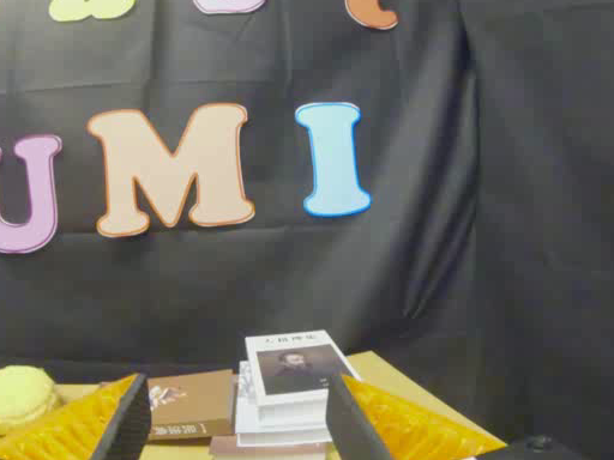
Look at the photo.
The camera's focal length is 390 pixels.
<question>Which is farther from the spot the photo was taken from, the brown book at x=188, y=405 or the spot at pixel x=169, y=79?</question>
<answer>The spot at pixel x=169, y=79</answer>
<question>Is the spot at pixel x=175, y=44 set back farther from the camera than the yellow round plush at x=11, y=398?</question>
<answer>Yes</answer>
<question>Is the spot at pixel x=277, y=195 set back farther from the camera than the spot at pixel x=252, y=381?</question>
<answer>Yes</answer>
